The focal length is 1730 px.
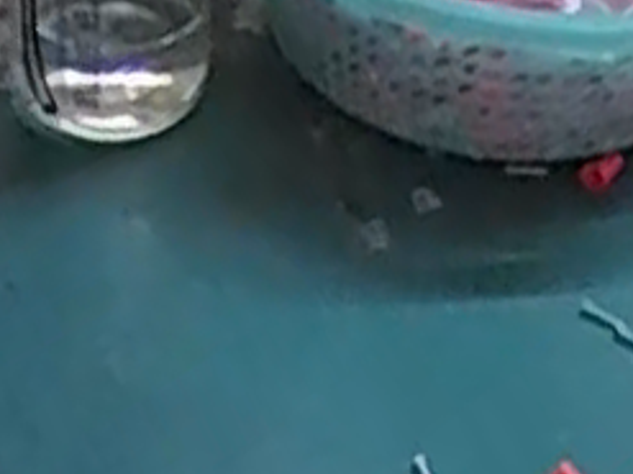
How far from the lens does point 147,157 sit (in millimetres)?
757

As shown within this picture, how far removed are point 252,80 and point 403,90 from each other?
90 mm

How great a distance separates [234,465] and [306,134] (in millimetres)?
194

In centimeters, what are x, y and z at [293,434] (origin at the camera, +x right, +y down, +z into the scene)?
(-0.9, 7.3, 64.3)

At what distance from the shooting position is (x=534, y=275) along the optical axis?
72.1 centimetres

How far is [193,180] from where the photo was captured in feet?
2.454

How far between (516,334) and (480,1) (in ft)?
0.444

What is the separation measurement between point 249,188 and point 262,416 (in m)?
0.131

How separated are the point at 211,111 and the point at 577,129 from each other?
16.4cm

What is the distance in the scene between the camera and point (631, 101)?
29.54 inches

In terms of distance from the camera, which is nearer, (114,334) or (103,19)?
(114,334)

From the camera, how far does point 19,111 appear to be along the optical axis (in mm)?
758

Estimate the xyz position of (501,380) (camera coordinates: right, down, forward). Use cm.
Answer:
(7.1, 5.5, 67.6)

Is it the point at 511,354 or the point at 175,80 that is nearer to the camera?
the point at 511,354

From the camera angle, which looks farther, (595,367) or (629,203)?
(629,203)

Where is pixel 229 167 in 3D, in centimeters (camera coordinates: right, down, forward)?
(-3.8, -3.0, 75.4)

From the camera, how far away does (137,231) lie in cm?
72.4

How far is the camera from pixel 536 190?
0.767m

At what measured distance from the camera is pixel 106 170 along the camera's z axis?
746 mm

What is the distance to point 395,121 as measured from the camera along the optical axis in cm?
76.2

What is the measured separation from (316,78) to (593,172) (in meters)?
0.130
